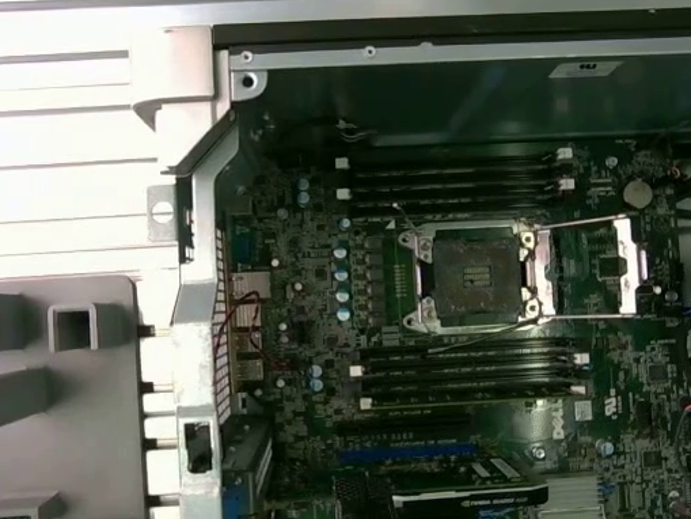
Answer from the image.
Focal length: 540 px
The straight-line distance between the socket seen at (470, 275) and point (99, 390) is 26.7 cm.
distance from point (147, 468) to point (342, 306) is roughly 17.9 cm
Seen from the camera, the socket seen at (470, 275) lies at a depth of 36.5 cm.
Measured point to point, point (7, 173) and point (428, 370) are 32.7 cm apart.
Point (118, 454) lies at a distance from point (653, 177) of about 41.7 cm.
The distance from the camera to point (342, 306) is 36.0 cm.
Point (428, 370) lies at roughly 35.9 cm from the camera.
